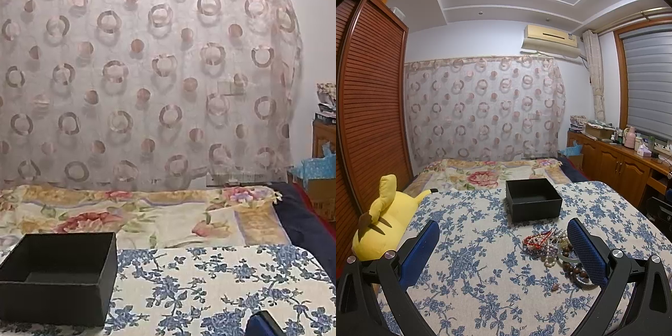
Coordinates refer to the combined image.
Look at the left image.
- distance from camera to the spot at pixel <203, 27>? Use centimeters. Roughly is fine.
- Looks like 210 centimeters.
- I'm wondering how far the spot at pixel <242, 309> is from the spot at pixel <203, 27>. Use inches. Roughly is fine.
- The distance is about 80 inches.
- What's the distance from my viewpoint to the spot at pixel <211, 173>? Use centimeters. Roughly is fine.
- Maybe 233 centimeters.
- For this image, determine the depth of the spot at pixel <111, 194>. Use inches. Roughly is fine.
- That's 63 inches.
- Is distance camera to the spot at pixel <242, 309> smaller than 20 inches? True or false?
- True
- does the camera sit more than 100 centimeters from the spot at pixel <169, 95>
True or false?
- True
